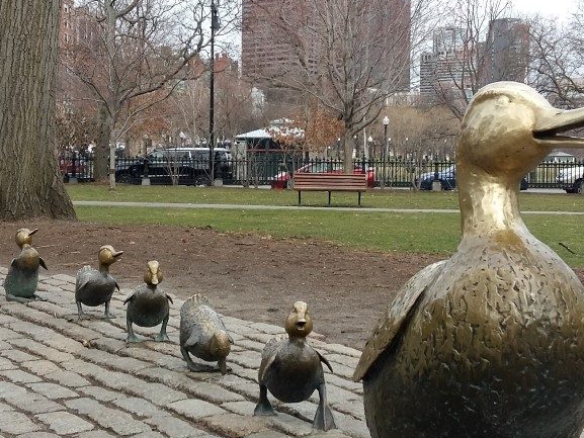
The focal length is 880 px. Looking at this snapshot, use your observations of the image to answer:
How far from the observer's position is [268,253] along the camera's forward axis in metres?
11.2

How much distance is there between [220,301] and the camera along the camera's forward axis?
8.00 meters

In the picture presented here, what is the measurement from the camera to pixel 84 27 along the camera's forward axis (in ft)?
124

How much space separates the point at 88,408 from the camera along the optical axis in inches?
186

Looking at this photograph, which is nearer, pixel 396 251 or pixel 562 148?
pixel 562 148

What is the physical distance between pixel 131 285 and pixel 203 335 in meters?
3.75

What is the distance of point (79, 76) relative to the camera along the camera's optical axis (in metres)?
34.4

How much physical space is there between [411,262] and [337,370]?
5401mm

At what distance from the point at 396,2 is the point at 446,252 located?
21.3m

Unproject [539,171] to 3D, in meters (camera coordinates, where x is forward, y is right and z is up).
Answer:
(40.02, 11.31, 2.17)

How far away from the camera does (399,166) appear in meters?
39.6

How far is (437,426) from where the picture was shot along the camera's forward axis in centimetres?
248

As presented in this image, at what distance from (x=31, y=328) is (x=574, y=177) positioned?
106 feet

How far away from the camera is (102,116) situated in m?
38.1

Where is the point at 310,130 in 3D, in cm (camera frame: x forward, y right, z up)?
(3790, 79, 380)

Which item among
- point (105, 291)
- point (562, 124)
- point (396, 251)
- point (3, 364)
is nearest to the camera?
point (562, 124)

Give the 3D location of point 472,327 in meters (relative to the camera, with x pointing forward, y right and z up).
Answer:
(2.41, 0.50, -0.30)

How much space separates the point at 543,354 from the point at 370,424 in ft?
2.09

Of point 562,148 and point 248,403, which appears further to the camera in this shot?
point 248,403

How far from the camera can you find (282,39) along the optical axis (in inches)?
1325

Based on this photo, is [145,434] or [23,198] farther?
[23,198]

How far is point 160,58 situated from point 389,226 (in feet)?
78.6

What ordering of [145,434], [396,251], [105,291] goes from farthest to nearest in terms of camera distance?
[396,251] > [105,291] > [145,434]
